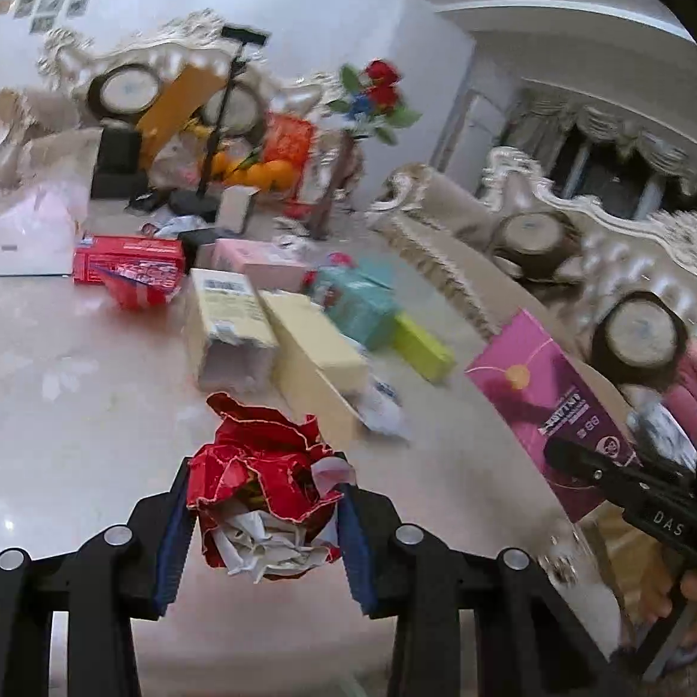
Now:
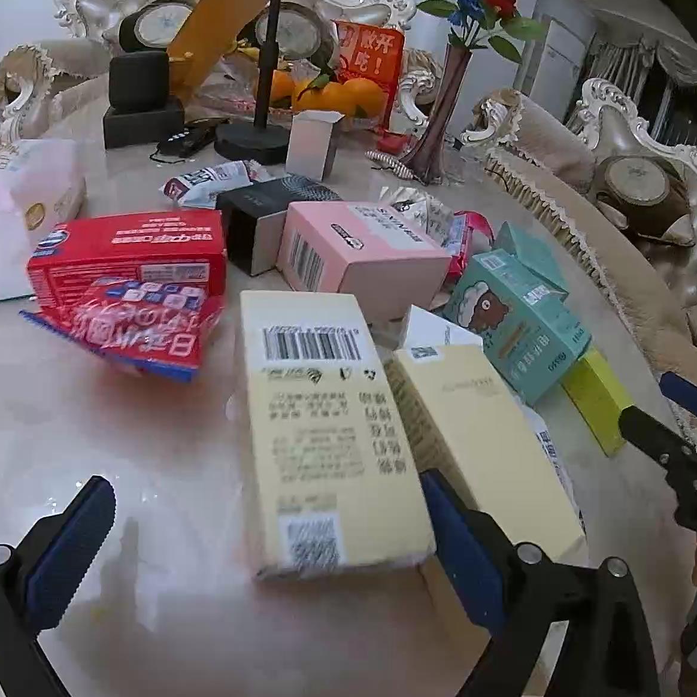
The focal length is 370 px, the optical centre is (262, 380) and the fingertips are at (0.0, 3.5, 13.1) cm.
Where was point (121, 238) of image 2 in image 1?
[128, 246]
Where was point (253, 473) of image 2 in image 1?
[199, 317]
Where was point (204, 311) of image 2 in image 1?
[176, 276]
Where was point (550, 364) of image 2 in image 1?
[367, 319]
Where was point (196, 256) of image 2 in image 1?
[168, 259]
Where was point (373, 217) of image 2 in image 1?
[264, 248]
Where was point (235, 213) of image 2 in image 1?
[188, 242]
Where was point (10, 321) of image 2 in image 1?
[45, 285]
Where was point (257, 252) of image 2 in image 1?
[199, 261]
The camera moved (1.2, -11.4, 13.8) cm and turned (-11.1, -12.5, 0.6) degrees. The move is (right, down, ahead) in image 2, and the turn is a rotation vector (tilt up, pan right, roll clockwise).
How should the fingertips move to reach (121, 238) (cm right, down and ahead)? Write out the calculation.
In image 1: (128, 246)
Lens distortion: too large to triangulate
Estimated depth ≈ 17.3 cm
Right of the camera ≈ -7.4 cm
Down from the camera ≈ -7.4 cm
Offset = (right, down, depth) - fingertips = (-7.4, -7.4, 17.3) - (0.0, 3.5, 13.1) = (-7.4, -10.9, 4.2) cm
Is that point where the fingertips would close? no
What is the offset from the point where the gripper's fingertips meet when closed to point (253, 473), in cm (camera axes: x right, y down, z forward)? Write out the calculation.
In image 1: (199, 317)
Lens distortion: small
Without the rotation = (199, 317) rotated by (11.1, 12.5, -0.6) degrees = (278, 241)
Parallax in y = 241 - 473 = -232 px
Pixels from centre = 241 - 380 = -139 px
Depth = (focal length * move down - pixels from centre * move ahead) / parallax = (370 * (-11.4) - (-139) * 13.8) / (-232) = (-4218 - (-1918.2)) / (-232) = -2299.8 / (-232) = 9.9 cm
Right of the camera = (x - centre x) * depth / focal length = (253 - 262) * 9.9 / 370 = -0.2 cm
Down from the camera = (y - centre y) * depth / focal length = (473 - 380) * 9.9 / 370 = 2.5 cm
Offset = (right, down, depth) - fingertips = (-0.2, 2.5, 9.9) - (0.0, 3.5, 13.1) = (-0.2, -1.0, -3.2) cm
Is that point where the fingertips would close? maybe
